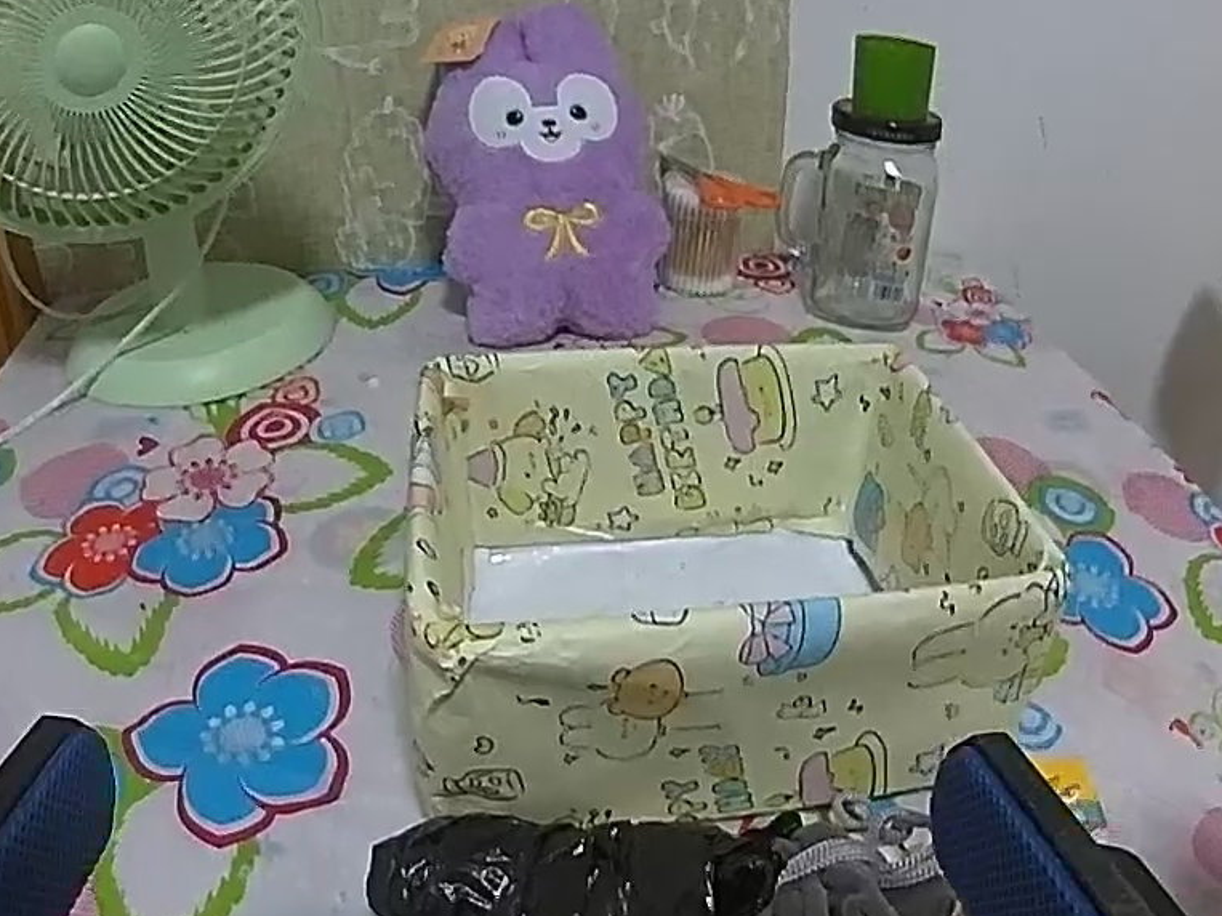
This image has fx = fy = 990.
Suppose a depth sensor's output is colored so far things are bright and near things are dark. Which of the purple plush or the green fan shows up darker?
the green fan
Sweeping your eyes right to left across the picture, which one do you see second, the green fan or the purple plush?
the green fan
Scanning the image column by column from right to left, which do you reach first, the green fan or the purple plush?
the purple plush
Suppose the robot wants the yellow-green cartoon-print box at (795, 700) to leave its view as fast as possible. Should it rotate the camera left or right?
left
